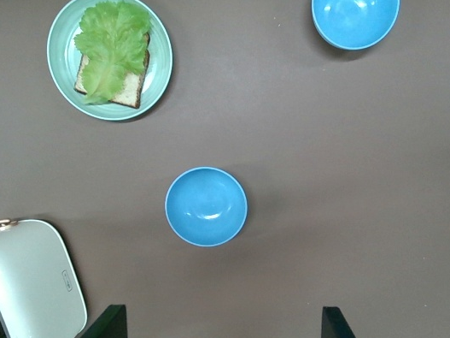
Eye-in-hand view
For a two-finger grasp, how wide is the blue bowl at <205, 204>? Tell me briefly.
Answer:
Somewhere near 0.137 metres.
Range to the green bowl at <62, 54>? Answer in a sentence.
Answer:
Its depth is about 0.540 metres.
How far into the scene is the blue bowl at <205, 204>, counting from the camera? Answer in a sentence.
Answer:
The depth is 0.591 metres.
